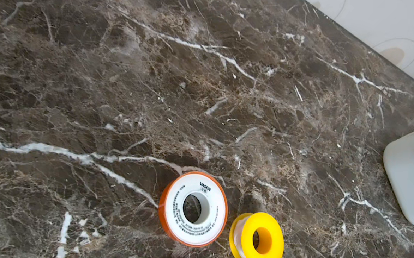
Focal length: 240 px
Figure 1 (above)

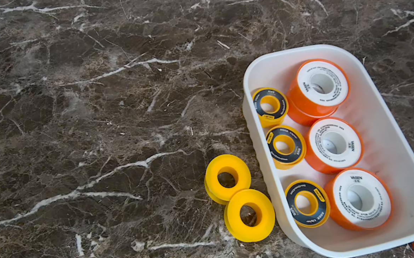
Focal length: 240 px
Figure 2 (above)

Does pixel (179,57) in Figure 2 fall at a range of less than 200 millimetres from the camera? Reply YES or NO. NO
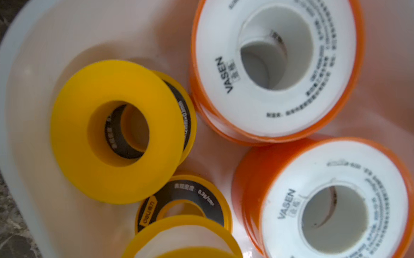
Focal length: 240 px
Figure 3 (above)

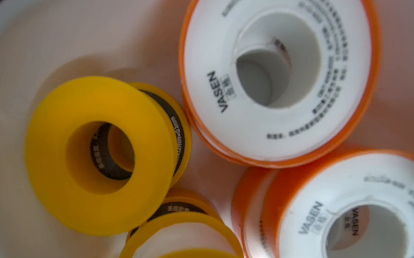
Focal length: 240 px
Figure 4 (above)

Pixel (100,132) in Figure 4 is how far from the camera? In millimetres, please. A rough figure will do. 103 millimetres
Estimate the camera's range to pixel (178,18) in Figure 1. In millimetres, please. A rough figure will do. 335 millimetres
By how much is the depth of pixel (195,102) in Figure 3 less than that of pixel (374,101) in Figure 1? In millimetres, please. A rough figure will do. 359 millimetres
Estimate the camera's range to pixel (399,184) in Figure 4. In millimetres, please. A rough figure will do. 93 millimetres
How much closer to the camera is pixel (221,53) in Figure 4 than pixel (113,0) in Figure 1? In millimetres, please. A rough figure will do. 213 millimetres
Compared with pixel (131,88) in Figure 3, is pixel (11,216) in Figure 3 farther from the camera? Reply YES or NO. YES
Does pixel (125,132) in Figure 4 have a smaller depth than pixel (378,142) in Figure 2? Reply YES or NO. YES
